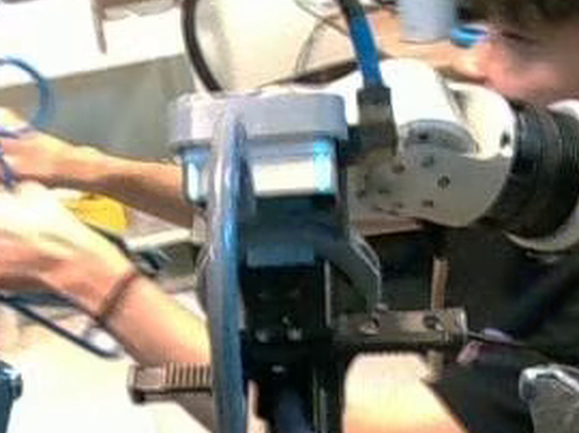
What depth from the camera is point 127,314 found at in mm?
601

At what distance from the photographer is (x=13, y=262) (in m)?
0.58

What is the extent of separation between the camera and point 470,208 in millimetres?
402

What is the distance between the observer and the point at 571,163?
40.9 cm

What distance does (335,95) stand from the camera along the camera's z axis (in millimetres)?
282

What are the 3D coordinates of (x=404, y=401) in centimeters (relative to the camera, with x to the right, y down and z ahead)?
(8.8, 14.5, 69.0)

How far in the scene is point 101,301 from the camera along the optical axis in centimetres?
59.8

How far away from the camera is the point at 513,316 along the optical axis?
71.3 cm

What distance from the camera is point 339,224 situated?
0.28 metres

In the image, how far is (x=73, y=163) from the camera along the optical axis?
810 mm

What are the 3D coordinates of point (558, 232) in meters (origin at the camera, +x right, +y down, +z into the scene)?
(0.125, 0.008, 0.424)
